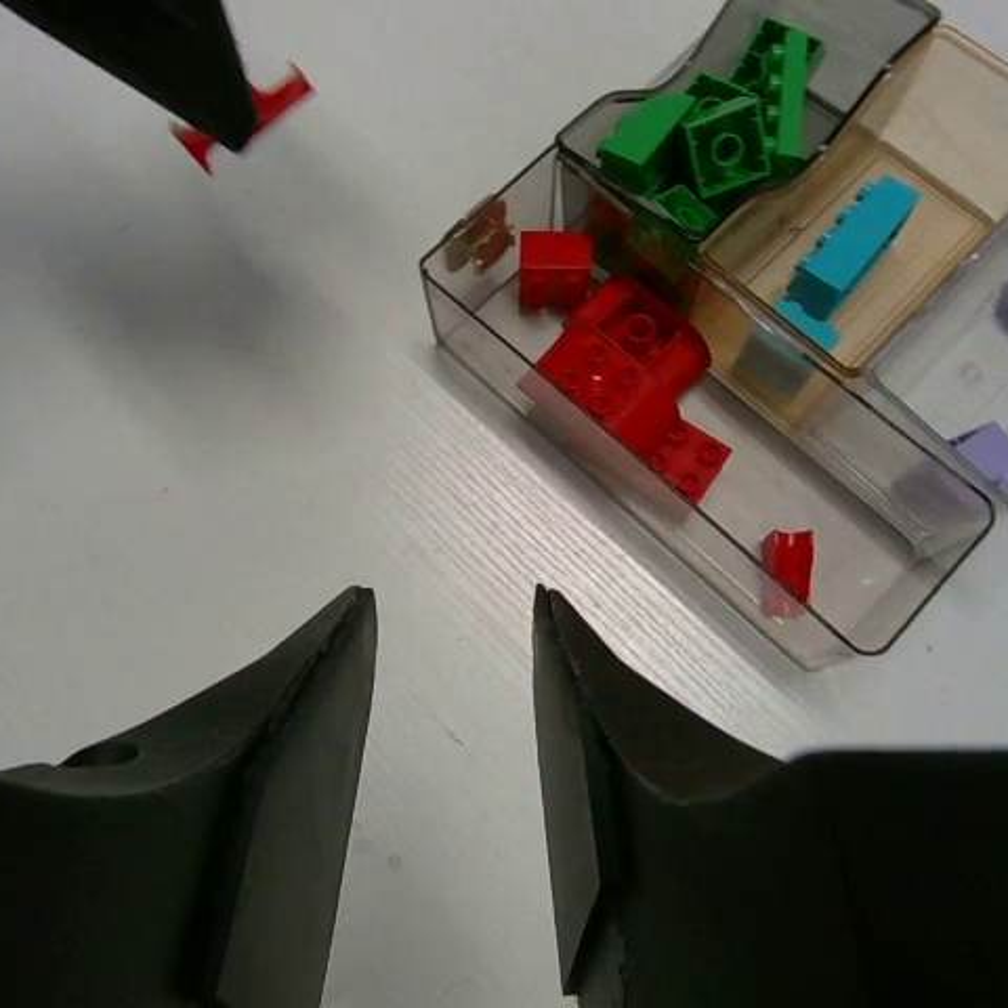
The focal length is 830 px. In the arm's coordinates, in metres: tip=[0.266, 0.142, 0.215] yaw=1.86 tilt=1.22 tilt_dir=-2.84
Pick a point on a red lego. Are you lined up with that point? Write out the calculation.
Red lego: pixel (555, 257)
Going straight down, the gripper lands at: (485, 714)
Offset right in the image ≈ 0.030 m
Offset up in the image ≈ 0.190 m
Image right, in the arm's axes = (cos(yaw), sin(yaw)) = (cos(1.86), sin(1.86)) = (-0.285, 0.958)
Image up, in the arm's axes = (-sin(yaw), cos(yaw)) = (-0.958, -0.285)
Move = offset right × image right + offset up × image up = 0.030 × (-0.285, 0.958) + 0.190 × (-0.958, -0.285) = (-0.191, -0.025) m
Target = tip + move = (0.266, 0.142) + (-0.191, -0.025) = (0.075, 0.117) m
Length of the move = √((-0.191)² + (-0.025)²) = 0.193 m
Lined up (within 0.02 m)? 0.193 ≥ 0.02, so no
